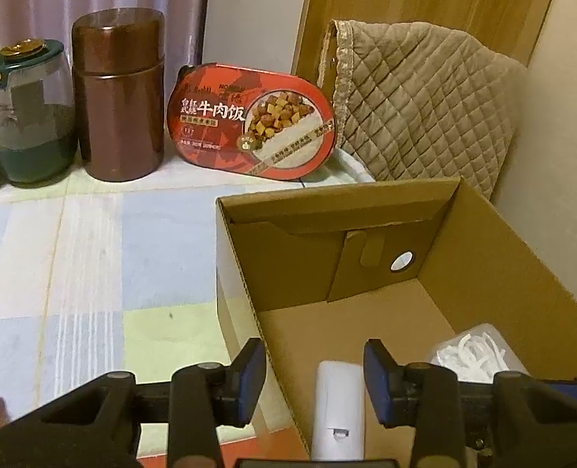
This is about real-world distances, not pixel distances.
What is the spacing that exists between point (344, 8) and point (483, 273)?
42.5cm

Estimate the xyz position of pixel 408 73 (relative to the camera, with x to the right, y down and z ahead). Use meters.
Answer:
(0.178, -0.246, 0.580)

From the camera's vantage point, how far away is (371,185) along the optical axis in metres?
0.307

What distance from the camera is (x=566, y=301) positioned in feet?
0.807

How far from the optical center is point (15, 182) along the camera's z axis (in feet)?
1.450

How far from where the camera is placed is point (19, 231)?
0.393 metres

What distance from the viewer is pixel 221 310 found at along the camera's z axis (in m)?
0.330

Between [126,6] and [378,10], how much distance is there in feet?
2.954

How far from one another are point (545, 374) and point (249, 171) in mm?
401

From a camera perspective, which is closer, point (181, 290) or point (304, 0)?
point (181, 290)

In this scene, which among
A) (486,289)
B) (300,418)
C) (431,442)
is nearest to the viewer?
(431,442)

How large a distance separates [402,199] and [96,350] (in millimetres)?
281

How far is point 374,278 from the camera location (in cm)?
38.7

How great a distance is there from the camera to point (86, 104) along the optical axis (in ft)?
1.389

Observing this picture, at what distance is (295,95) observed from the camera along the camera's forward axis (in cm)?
47.4

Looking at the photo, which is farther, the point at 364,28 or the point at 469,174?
the point at 469,174

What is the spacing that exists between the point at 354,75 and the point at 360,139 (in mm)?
105

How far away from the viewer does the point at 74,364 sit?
0.297 metres

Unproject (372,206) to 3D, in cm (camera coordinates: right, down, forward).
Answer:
(6.4, -2.1, 31.6)

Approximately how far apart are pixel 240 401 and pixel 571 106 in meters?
0.821

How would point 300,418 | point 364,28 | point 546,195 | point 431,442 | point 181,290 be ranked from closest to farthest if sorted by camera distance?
1. point 431,442
2. point 300,418
3. point 181,290
4. point 364,28
5. point 546,195

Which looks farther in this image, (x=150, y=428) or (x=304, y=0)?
(x=304, y=0)

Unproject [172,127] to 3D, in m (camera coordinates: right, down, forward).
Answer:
(-0.147, -0.135, 0.502)
